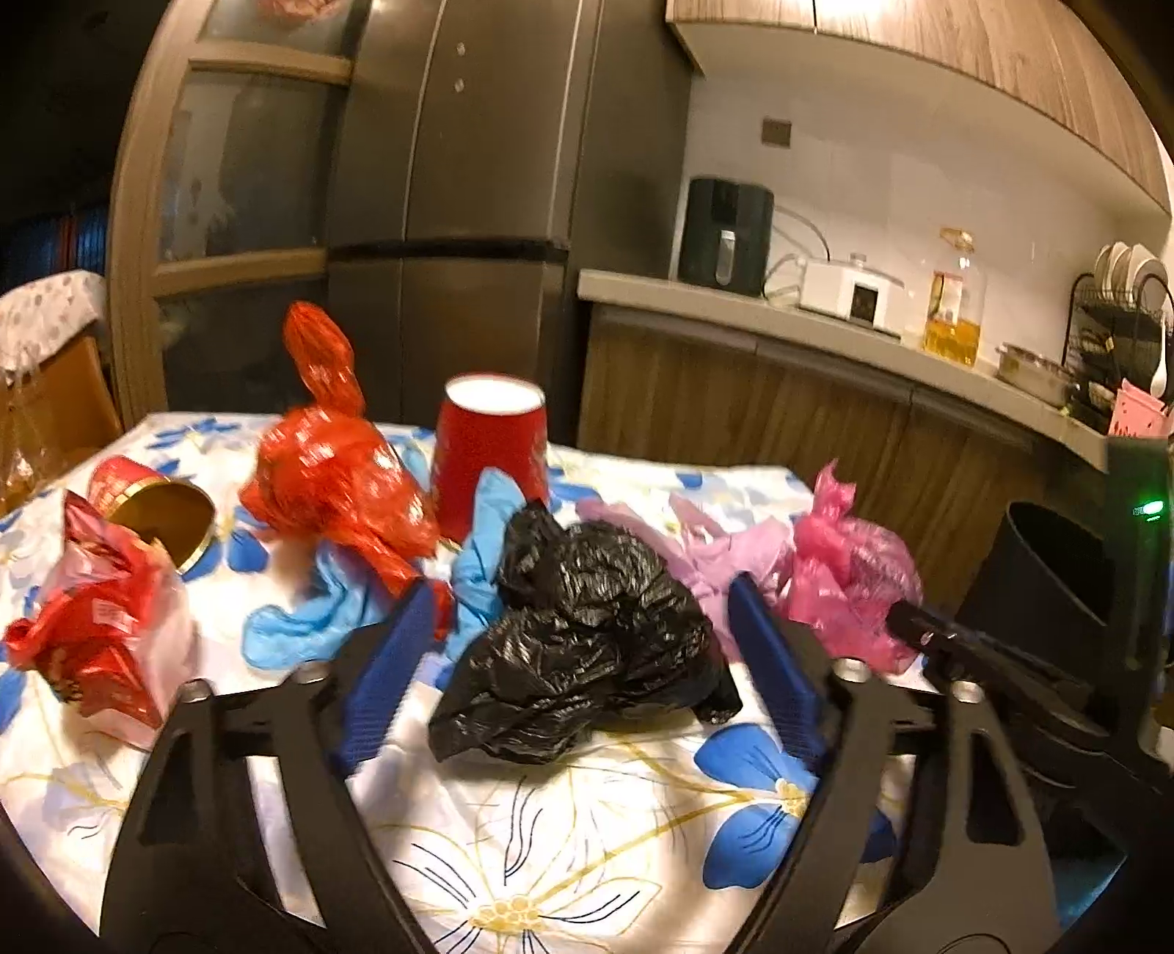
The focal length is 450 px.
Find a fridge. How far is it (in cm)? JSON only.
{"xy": [455, 220], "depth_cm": 73.3}
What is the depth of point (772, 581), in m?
0.21
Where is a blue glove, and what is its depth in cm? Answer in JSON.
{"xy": [345, 602], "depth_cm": 16.0}
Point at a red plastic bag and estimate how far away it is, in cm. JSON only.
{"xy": [330, 477], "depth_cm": 16.0}
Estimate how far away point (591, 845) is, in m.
0.10
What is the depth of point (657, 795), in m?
0.12
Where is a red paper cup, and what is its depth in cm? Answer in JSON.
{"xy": [491, 448], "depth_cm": 21.4}
